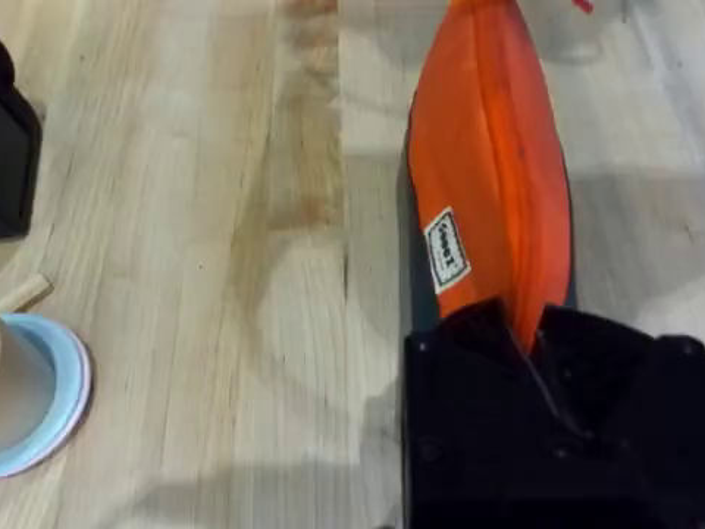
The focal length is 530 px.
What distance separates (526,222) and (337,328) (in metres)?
0.135

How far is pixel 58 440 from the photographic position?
263mm

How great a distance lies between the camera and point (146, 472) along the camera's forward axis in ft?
0.873

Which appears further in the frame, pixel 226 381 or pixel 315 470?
pixel 226 381

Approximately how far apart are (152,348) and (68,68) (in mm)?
219

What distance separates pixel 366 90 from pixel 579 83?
15.1 centimetres

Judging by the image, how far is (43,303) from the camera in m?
0.307

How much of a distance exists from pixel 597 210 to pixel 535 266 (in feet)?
0.549

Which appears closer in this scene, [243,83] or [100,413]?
[100,413]

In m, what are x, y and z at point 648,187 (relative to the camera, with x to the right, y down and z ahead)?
(0.190, -0.049, 0.330)

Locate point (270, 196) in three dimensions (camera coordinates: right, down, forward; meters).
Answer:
(-0.049, -0.042, 0.333)

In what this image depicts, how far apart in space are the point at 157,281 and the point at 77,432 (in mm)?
86

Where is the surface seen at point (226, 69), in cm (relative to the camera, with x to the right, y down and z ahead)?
(-8.6, -13.5, 38.0)

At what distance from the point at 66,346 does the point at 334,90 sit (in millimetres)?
226

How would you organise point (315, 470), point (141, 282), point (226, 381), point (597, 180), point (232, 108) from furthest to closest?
point (232, 108) > point (597, 180) > point (141, 282) > point (226, 381) > point (315, 470)

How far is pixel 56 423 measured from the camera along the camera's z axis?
264mm

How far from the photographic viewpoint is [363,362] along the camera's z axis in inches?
11.26

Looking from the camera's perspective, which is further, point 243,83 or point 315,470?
point 243,83

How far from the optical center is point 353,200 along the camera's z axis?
1.084 ft

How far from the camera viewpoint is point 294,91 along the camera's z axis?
0.370 meters

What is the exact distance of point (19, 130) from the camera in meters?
0.335

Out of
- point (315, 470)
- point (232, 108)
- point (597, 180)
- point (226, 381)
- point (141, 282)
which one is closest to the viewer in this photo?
point (315, 470)

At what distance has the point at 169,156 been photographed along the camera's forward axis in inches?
13.70
